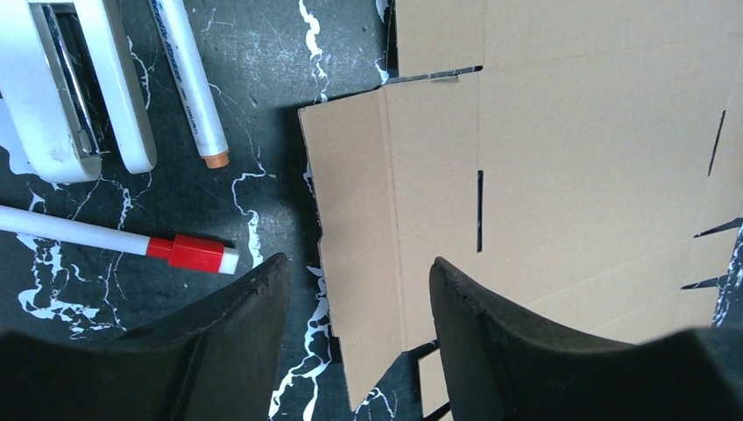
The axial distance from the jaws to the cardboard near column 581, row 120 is 14 centimeters.
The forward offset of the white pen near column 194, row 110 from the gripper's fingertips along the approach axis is 6 centimeters.
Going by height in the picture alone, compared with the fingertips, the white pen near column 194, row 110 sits higher.
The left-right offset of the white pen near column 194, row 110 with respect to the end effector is 7 centimeters to the left.
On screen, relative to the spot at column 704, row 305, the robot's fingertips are higher.
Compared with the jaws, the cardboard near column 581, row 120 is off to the right.
